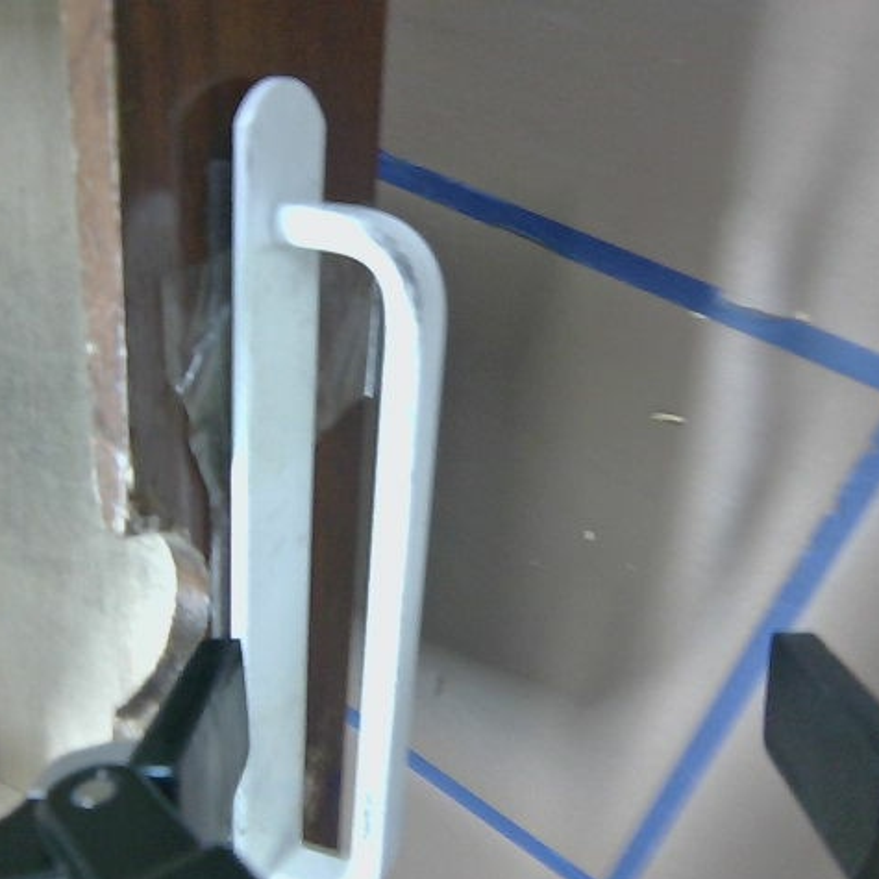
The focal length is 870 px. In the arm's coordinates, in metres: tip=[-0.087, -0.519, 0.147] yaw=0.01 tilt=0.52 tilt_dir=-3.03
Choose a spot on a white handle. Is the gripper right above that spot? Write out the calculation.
White handle: pixel (409, 556)
Spot straight below the gripper: (709, 457)
Error right in the image ≈ -0.020 m
Error up in the image ≈ 0.014 m (measured parallel to the ground, though from here the point appears below the landing spot)
Image right, in the arm's axes = (cos(yaw), sin(yaw)) = (cos(0.01), sin(0.01)) = (1.000, 0.010)
Image up, in the arm's axes = (-sin(yaw), cos(yaw)) = (-0.010, 1.000)
Move = error right * image right + error up * image up = -0.020 * (1.000, 0.010) + 0.014 * (-0.010, 1.000) = (-0.020, 0.014) m
Target = tip + move = (-0.087, -0.519) + (-0.020, 0.014) = (-0.107, -0.505) m
Distance to move = sqrt((-0.020)^2 + 0.014^2) = 0.024 m
Lined up (within 0.02 m)? 0.024 >= 0.02, so no
